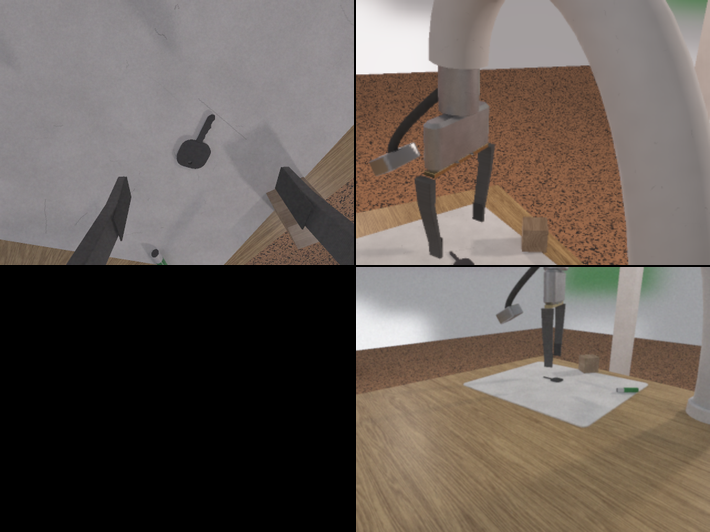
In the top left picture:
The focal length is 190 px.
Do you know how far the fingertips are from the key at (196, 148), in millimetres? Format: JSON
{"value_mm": 45}
